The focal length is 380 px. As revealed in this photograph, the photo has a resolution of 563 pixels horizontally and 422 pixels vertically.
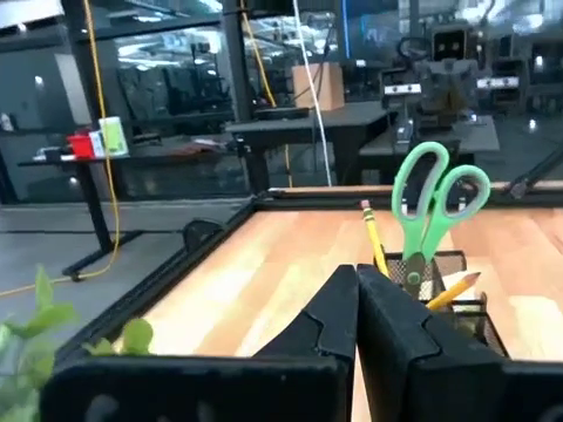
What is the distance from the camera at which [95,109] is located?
3.96 meters

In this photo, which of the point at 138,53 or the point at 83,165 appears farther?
the point at 138,53

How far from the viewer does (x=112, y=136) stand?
2.33 meters

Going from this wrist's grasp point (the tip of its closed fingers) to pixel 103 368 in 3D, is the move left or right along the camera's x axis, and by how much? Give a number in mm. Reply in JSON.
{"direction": "left", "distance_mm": 38}

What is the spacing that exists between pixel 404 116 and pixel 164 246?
279.7cm

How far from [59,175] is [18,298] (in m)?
2.15

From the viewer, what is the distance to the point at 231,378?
0.116ft

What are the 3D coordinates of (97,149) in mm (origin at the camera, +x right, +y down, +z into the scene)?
(-1084, -366, 2378)

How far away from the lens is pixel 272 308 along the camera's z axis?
46.3cm

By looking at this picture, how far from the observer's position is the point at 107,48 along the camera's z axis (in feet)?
12.31

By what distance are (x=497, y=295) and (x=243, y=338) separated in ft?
0.97

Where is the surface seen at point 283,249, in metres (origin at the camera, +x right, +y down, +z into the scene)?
(0.004, 0.063, 0.629)

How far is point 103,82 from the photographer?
3857mm

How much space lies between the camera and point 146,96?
3.78m

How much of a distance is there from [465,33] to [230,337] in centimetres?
48.9

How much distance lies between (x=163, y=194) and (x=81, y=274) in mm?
1455

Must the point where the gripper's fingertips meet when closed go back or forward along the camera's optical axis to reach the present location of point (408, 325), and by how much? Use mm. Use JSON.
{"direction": "back", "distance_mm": 41}

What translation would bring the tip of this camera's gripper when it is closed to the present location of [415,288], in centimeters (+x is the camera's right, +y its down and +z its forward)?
(9.1, 4.5, 20.0)

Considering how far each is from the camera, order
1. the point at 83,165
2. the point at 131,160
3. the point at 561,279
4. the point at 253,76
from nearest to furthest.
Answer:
the point at 561,279 → the point at 253,76 → the point at 131,160 → the point at 83,165

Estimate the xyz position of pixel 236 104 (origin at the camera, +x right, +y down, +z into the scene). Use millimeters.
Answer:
(-145, -349, 1273)

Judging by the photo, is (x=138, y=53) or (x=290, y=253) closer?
(x=290, y=253)

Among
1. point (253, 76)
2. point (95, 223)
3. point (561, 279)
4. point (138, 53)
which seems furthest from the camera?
point (138, 53)

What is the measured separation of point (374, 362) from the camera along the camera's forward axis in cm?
8.0

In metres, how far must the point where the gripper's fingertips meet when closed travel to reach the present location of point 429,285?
0.23

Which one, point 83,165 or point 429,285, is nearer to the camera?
point 429,285

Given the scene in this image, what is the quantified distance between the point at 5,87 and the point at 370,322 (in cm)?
507.6

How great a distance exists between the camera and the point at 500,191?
68.6 centimetres
